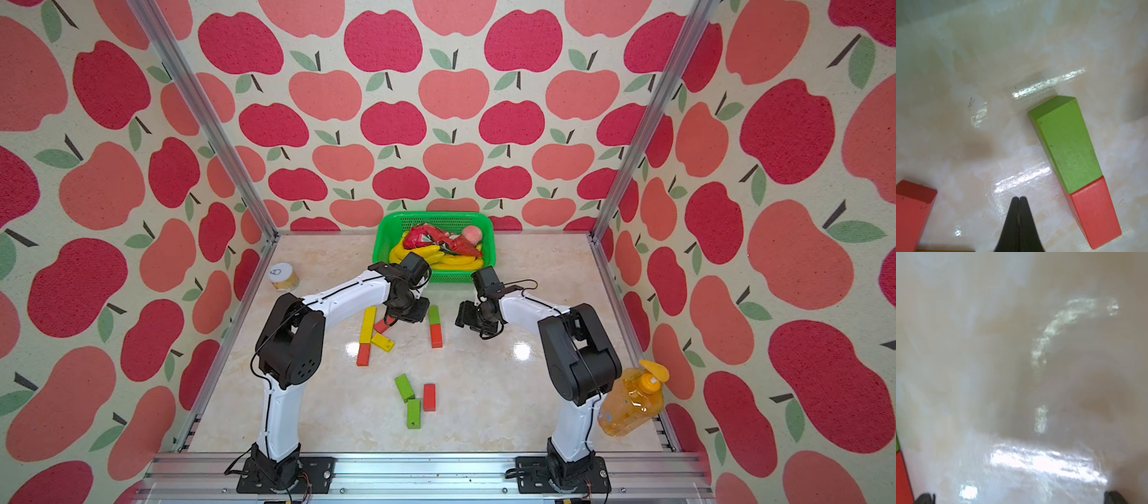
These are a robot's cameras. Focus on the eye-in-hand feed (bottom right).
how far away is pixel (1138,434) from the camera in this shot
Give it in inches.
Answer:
3.9in
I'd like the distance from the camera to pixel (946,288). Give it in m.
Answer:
0.111m
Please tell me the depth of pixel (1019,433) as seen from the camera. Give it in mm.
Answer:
117mm
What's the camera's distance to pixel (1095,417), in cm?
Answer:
10.3cm
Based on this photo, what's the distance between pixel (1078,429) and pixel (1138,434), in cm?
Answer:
2.1cm
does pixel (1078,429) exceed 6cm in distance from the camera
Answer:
Yes
